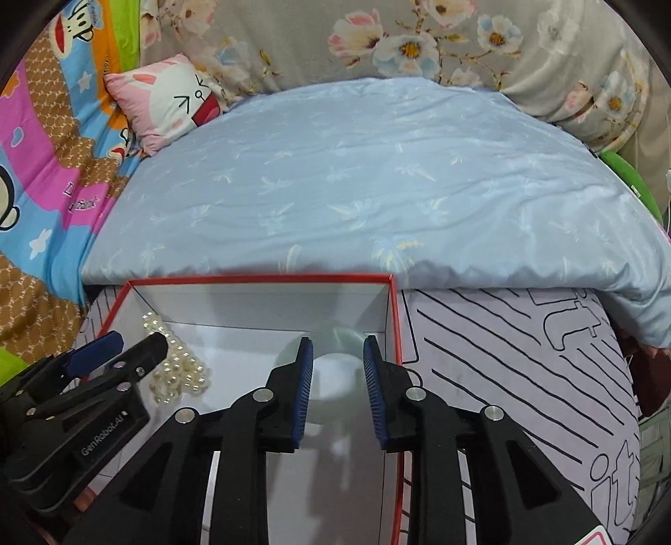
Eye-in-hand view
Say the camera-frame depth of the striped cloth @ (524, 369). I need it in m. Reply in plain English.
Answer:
Maybe 0.157 m.
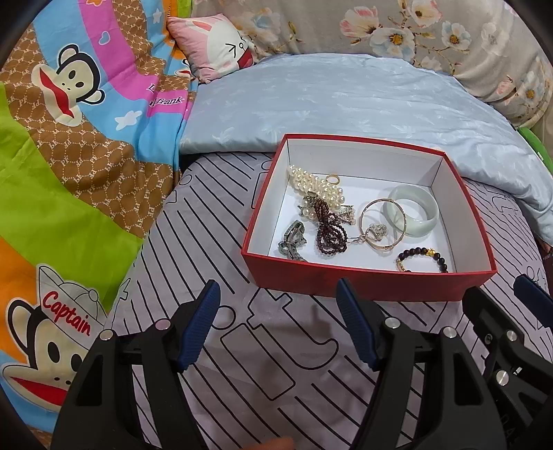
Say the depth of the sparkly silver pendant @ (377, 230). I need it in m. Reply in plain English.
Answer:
Maybe 0.227 m.
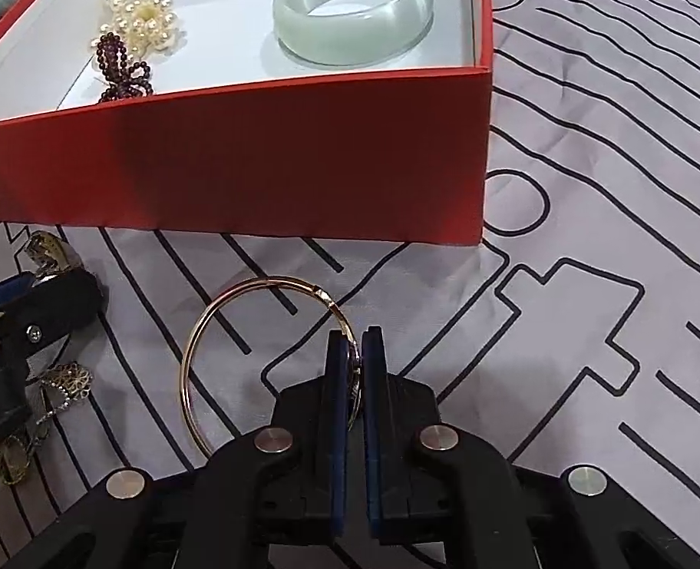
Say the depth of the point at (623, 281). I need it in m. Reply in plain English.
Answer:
Maybe 0.125 m.
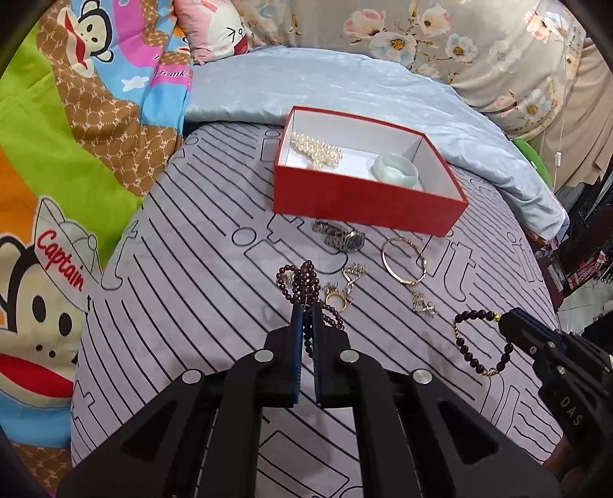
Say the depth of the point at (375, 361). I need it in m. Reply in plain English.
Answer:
Maybe 0.074 m.
